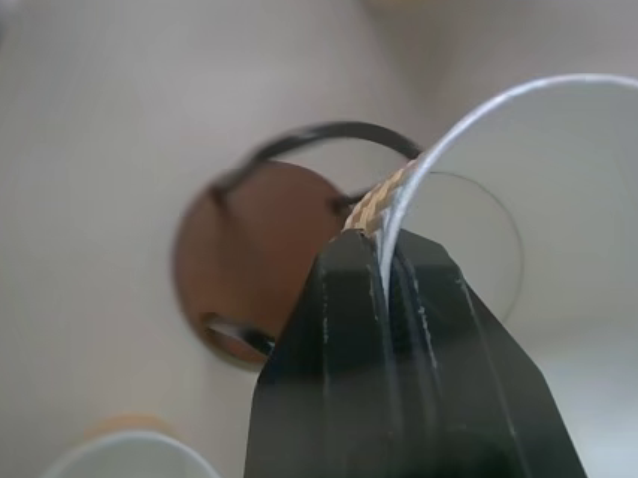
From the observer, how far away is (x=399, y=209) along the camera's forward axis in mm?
80

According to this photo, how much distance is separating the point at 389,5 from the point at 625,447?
305 mm

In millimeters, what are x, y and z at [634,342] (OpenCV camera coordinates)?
(60, 20, 114)

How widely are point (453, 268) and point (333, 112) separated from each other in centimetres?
27.0

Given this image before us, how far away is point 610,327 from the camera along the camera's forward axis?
0.121 metres

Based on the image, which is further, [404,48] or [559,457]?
[404,48]

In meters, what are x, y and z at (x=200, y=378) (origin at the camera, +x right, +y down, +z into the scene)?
(-0.059, 0.070, 0.303)

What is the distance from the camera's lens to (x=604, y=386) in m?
0.117

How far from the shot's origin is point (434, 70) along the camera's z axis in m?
0.359

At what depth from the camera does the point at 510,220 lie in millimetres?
147

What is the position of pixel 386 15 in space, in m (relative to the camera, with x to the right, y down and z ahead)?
(0.041, -0.136, 0.351)

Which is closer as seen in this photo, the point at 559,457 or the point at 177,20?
the point at 559,457

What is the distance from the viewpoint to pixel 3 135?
0.925ft

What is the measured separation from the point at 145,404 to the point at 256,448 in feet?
0.826

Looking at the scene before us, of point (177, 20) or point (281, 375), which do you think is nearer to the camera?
point (281, 375)

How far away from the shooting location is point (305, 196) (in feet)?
1.049

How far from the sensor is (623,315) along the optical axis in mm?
118

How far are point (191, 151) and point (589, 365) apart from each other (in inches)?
9.13

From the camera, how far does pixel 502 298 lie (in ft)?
0.517

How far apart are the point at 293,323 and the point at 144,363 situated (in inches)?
9.63
